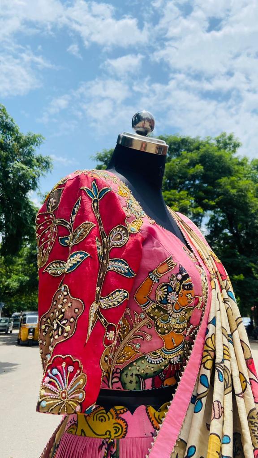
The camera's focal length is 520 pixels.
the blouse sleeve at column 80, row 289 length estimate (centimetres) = 38.3
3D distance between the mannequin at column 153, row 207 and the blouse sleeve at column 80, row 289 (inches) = 13.5
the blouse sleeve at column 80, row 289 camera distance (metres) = 0.800
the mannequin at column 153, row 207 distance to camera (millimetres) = 1088
